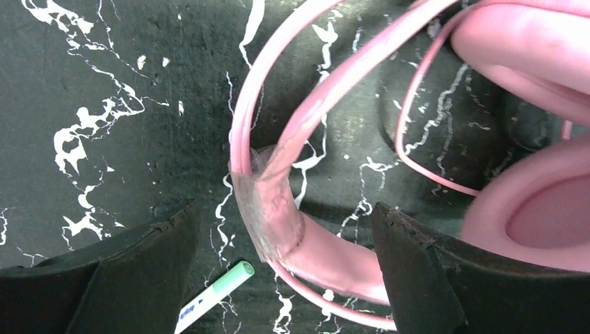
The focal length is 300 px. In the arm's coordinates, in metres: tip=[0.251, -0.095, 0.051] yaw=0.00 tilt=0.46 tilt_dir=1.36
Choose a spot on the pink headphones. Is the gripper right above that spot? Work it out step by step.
Pink headphones: pixel (545, 234)
Going straight down, the gripper lands at: (284, 205)
Offset right in the picture ≈ 0.121 m
Offset up in the picture ≈ -0.008 m
Picture right, in the arm's axes = (cos(yaw), sin(yaw)) = (cos(0.00), sin(0.00)) = (1.000, 0.000)
Picture up, in the arm's axes = (-sin(yaw), cos(yaw)) = (0.000, 1.000)
Move = offset right * picture right + offset up * picture up = 0.121 * (1.000, 0.000) + (-0.008) * (0.000, 1.000) = (0.121, -0.008) m
Target = tip + move = (0.251, -0.095) + (0.121, -0.008) = (0.372, -0.103) m
Length of the move = sqrt(0.121^2 + (-0.008)^2) = 0.121 m
Lined up (within 0.02 m)? 0.121 >= 0.02, so no
